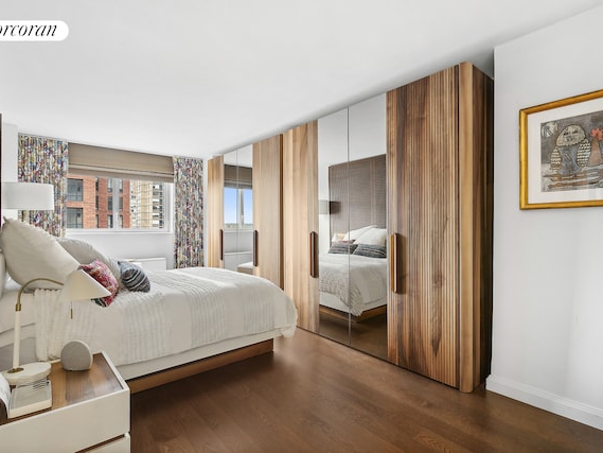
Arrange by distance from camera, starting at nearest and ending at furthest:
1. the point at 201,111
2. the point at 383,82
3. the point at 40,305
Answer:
the point at 40,305
the point at 383,82
the point at 201,111

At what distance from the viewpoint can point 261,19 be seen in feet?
6.82

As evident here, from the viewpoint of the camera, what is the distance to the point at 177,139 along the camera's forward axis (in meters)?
4.81

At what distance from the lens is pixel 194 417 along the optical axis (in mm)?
2080

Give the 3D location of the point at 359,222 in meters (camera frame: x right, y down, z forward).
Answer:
(0.54, -0.04, 3.17)

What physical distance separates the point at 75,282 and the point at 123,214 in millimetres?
4669

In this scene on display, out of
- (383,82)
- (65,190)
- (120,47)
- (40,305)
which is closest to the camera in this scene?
(40,305)

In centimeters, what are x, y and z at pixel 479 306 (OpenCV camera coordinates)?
(133, 59, 255)

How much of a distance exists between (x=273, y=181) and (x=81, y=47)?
7.92 ft

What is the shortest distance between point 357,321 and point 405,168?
149 cm

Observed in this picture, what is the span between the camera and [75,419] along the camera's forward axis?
52.6 inches

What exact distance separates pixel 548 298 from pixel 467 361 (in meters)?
0.67

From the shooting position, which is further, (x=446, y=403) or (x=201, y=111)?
(x=201, y=111)

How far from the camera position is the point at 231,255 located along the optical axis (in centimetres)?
516

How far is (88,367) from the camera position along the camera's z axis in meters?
1.70

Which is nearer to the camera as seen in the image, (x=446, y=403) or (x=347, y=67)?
(x=446, y=403)

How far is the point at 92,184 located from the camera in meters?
5.31

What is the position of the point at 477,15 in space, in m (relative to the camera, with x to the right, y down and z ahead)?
(1.06, -1.27, 2.06)

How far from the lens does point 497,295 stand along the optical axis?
2.46 metres

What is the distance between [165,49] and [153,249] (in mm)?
4026

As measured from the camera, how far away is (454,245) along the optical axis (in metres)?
2.48

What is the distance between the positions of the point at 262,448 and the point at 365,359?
1458 mm
